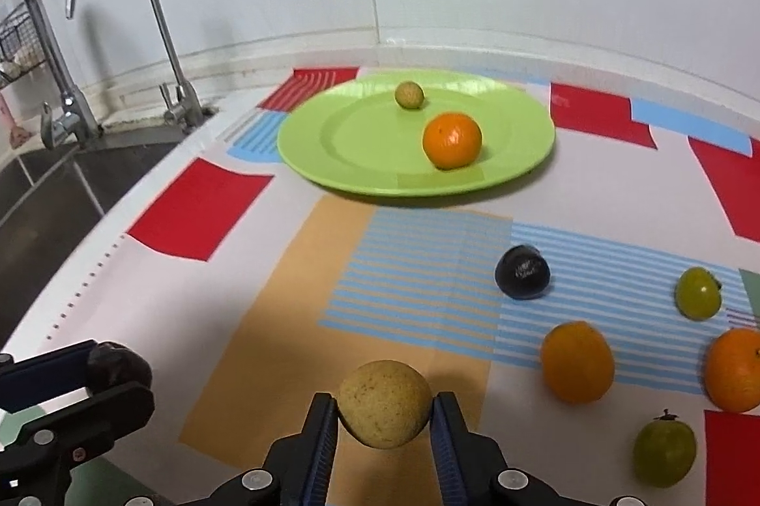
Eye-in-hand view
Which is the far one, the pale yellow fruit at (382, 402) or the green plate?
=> green plate
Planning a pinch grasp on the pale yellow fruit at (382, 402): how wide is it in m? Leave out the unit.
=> 0.025
